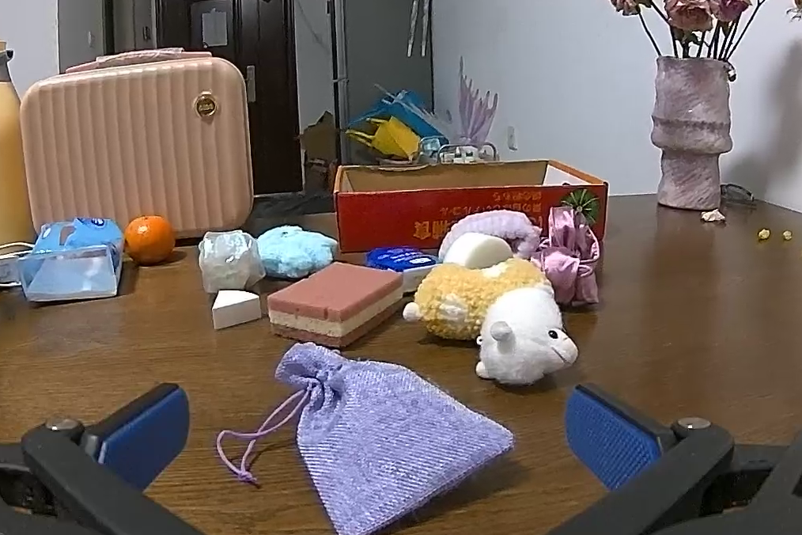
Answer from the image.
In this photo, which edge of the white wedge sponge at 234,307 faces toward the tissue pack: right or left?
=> Left.
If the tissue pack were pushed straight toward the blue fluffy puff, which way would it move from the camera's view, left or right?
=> Right.
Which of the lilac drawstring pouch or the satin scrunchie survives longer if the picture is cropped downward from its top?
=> The lilac drawstring pouch.
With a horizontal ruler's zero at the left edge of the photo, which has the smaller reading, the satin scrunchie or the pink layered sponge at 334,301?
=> The pink layered sponge.
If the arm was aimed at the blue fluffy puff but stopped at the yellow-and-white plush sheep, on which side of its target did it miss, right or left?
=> Right.
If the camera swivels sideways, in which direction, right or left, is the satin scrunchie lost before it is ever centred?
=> Left.
